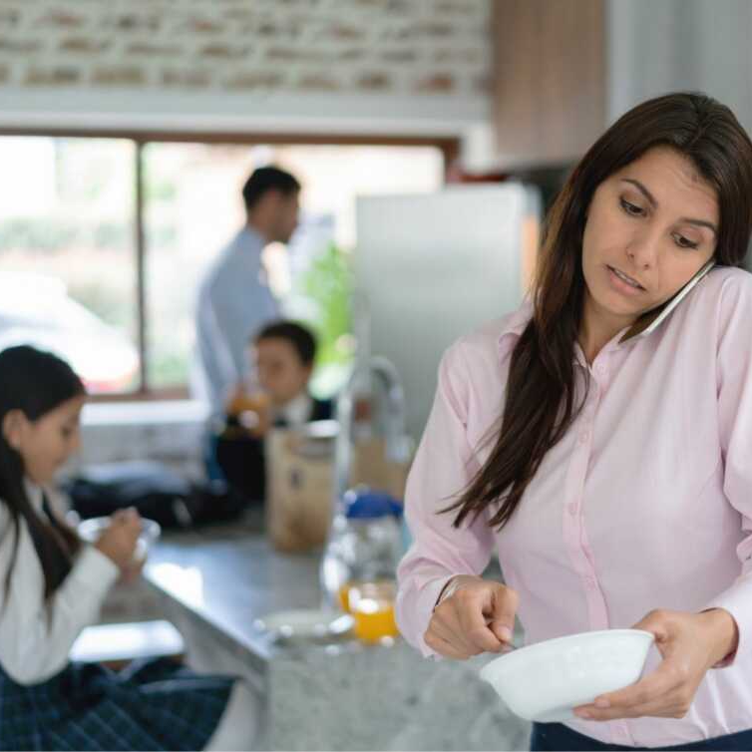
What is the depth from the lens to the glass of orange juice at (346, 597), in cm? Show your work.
Edges: (346, 582), (345, 611)
Physical span across the view: about 5.1 cm
Span in the image = sqrt((346 - 345)^2 + (611 - 582)^2) = 29 px
Focal length: about 1440 px
Depth = focal length * physical span / span in the image = 1440 * 5.1 / 29 = 253.2 cm
